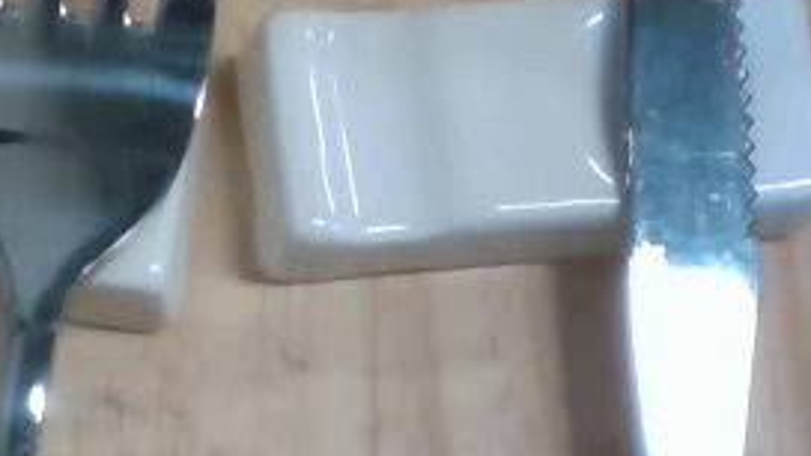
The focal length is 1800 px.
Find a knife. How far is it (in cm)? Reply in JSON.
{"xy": [690, 126], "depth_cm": 23.6}
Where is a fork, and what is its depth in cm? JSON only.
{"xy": [67, 111], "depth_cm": 21.7}
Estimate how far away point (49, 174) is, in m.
0.22
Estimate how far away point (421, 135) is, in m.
0.23
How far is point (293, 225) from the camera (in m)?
0.23
